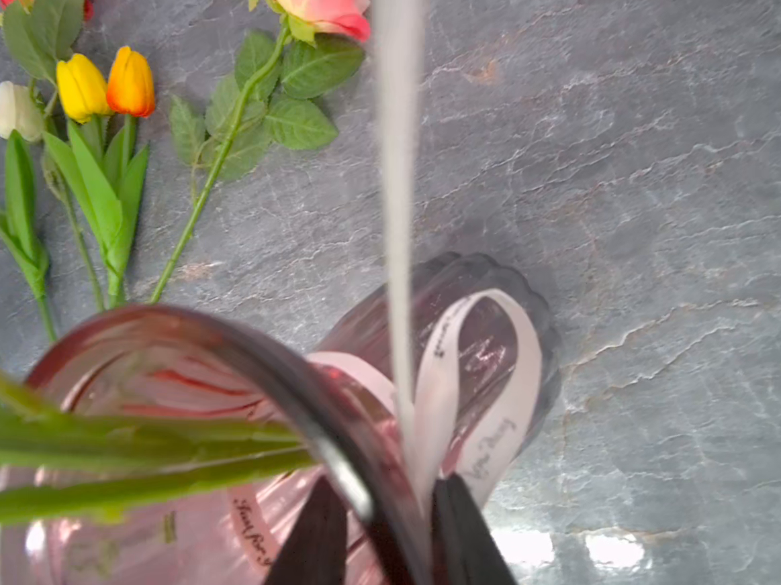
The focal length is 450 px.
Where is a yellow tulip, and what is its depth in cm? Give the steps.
Position in the image: (80, 81)
Endpoints: (75, 53), (89, 119)
Apparent size = √((89 - 75)² + (119 - 53)²) = 67 px
Actual size ≈ 4.7 cm
Distance = focal length × actual size / apparent size = 450 × 4.7 / 67 = 31.6 cm
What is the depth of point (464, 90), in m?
0.295
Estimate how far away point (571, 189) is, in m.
0.273
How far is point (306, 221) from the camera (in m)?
0.312
